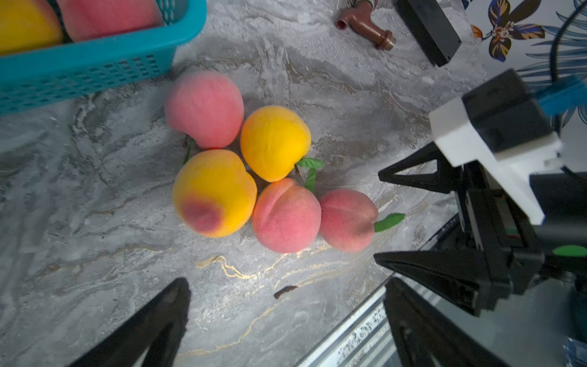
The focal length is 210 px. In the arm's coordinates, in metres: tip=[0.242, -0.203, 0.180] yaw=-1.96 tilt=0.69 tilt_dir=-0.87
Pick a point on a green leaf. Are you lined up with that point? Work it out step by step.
Green leaf: pixel (394, 218)
Going straight down, the gripper lands at: (240, 235)
Offset right in the picture ≈ 0.168 m
Offset up in the picture ≈ 0.020 m
Picture right, in the arm's axes = (cos(yaw), sin(yaw)) = (cos(-1.96), sin(-1.96)) = (-0.379, -0.925)
Picture up, in the arm's axes = (-sin(yaw), cos(yaw)) = (0.925, -0.379)
Move = offset right × picture right + offset up × picture up = 0.168 × (-0.379, -0.925) + 0.020 × (0.925, -0.379) = (-0.045, -0.163) m
Target = tip + move = (0.242, -0.203) + (-0.045, -0.163) = (0.197, -0.366) m
Distance to move = √((-0.045)² + (-0.163)²) = 0.169 m
Lined up (within 0.02 m)? 0.169 ≥ 0.02, so no
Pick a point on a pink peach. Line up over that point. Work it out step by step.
Pink peach: pixel (286, 213)
Going straight down, the gripper lands at: (240, 235)
Offset right in the picture ≈ 0.035 m
Offset up in the picture ≈ 0.028 m
Picture right, in the arm's axes = (cos(yaw), sin(yaw)) = (cos(-1.96), sin(-1.96)) = (-0.379, -0.925)
Picture up, in the arm's axes = (-sin(yaw), cos(yaw)) = (0.925, -0.379)
Move = offset right × picture right + offset up × picture up = 0.035 × (-0.379, -0.925) + 0.028 × (0.925, -0.379) = (0.013, -0.043) m
Target = tip + move = (0.242, -0.203) + (0.013, -0.043) = (0.255, -0.246) m
Distance to move = √(0.013² + (-0.043)²) = 0.045 m
Lined up before the move (within 0.02 m)? 0.045 ≥ 0.02, so no
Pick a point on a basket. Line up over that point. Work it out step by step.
Basket: pixel (47, 75)
Going straight down, the gripper lands at: (240, 235)
Offset right in the picture ≈ -0.131 m
Offset up in the picture ≈ 0.108 m
Picture right, in the arm's axes = (cos(yaw), sin(yaw)) = (cos(-1.96), sin(-1.96)) = (-0.379, -0.925)
Picture up, in the arm's axes = (-sin(yaw), cos(yaw)) = (0.925, -0.379)
Move = offset right × picture right + offset up × picture up = -0.131 × (-0.379, -0.925) + 0.108 × (0.925, -0.379) = (0.150, 0.080) m
Target = tip + move = (0.242, -0.203) + (0.150, 0.080) = (0.392, -0.123) m
Distance to move = √(0.150² + 0.080²) = 0.170 m
Lined up before the move (within 0.02 m)? 0.170 ≥ 0.02, so no
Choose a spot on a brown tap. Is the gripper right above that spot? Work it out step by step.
Brown tap: pixel (355, 17)
Going straight down, the gripper lands at: (240, 235)
Offset right in the picture ≈ 0.163 m
Offset up in the picture ≈ 0.306 m
Picture right, in the arm's axes = (cos(yaw), sin(yaw)) = (cos(-1.96), sin(-1.96)) = (-0.379, -0.925)
Picture up, in the arm's axes = (-sin(yaw), cos(yaw)) = (0.925, -0.379)
Move = offset right × picture right + offset up × picture up = 0.163 × (-0.379, -0.925) + 0.306 × (0.925, -0.379) = (0.221, -0.267) m
Target = tip + move = (0.242, -0.203) + (0.221, -0.267) = (0.463, -0.470) m
Distance to move = √(0.221² + (-0.267)²) = 0.347 m
Lined up (within 0.02 m)? 0.347 ≥ 0.02, so no
